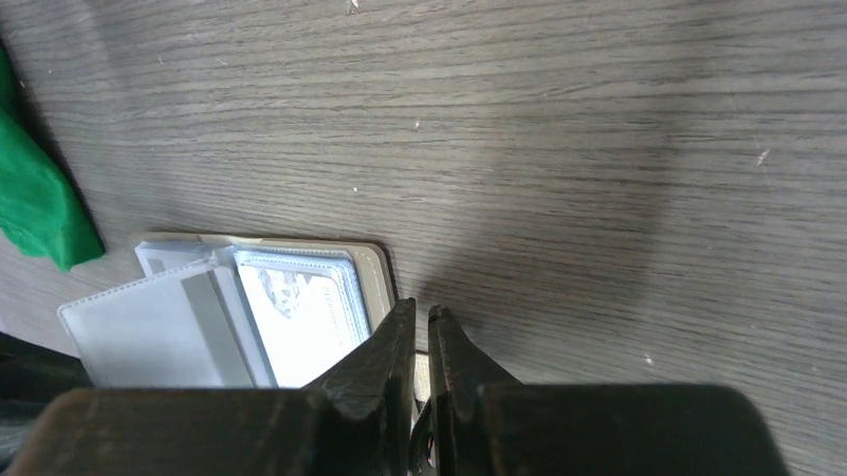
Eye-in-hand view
the green cloth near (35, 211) distance to camera: 25.9 cm
required lateral move for the green cloth: left
